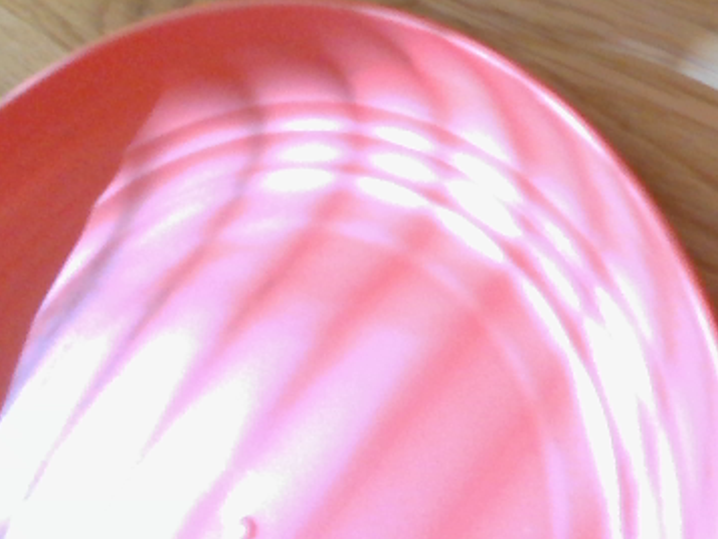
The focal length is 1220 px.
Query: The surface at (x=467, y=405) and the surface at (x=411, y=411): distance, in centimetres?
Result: 1.3 centimetres
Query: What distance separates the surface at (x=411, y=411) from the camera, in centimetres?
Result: 26.3 centimetres
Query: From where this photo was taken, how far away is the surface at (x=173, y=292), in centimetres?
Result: 29.5 centimetres
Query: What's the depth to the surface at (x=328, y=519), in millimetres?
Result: 265 millimetres
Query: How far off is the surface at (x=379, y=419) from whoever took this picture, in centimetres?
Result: 26.6 centimetres
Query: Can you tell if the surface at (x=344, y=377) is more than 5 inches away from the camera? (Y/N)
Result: Y
